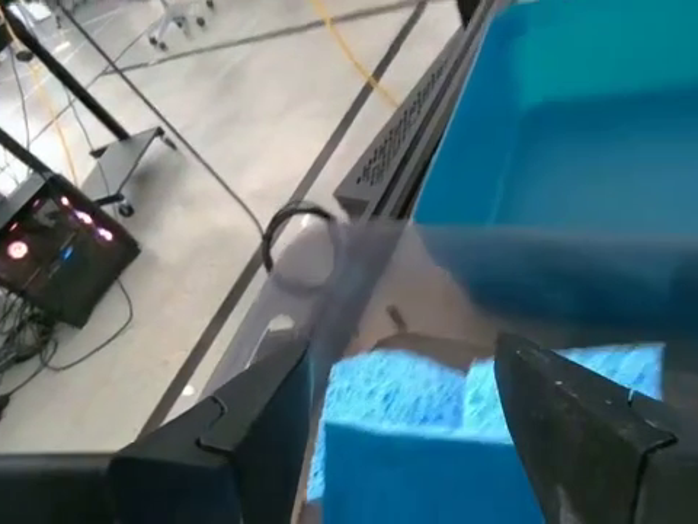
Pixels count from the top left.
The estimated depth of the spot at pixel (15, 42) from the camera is 2.10 m.
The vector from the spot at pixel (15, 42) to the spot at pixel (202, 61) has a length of 1.35 m.
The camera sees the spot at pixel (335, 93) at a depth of 2.22 m.
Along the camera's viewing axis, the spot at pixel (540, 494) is 0.08 m out.
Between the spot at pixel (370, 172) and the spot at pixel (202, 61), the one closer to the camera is the spot at pixel (370, 172).
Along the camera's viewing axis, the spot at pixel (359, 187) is 0.79 m out.
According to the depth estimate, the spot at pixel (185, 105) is 2.96 m from the camera.
